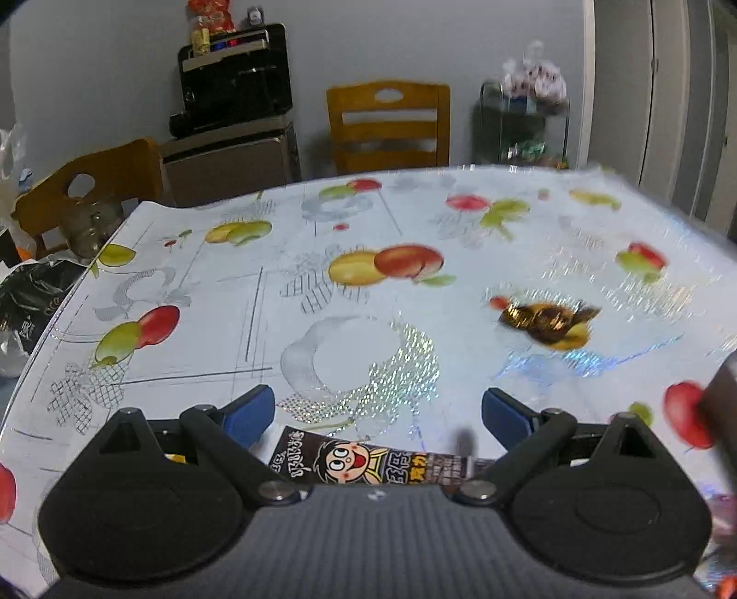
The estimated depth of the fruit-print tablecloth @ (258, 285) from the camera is 0.289m.
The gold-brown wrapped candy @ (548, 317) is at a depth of 0.219m.
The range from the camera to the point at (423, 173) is 0.507m.
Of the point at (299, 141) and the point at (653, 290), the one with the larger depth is the point at (299, 141).
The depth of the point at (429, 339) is 0.225m.
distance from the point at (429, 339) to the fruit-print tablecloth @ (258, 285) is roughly 0.158m
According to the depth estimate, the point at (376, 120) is 1.120m from the camera.
